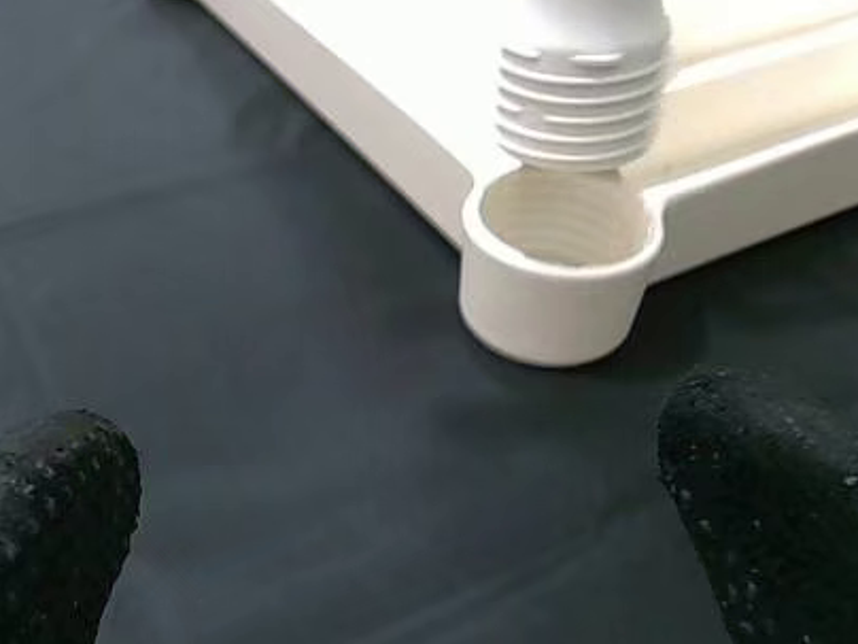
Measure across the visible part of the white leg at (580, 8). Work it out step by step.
Real size ≈ 3.5 cm
Endpoints: (523, 4), (665, 15)
Apparent size = √((665 - 523)² + (15 - 4)²) = 142 px
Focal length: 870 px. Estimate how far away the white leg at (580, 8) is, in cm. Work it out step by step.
Distance from the camera = focal length · real size / apparent size = 870 · 3.5 / 142 = 21.4 cm
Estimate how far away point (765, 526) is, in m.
0.081
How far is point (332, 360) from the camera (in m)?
0.244
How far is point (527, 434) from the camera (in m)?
0.221
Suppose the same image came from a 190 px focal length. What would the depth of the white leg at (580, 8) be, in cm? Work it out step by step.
Distance from the camera = focal length · real size / apparent size = 190 · 3.5 / 142 = 4.7 cm
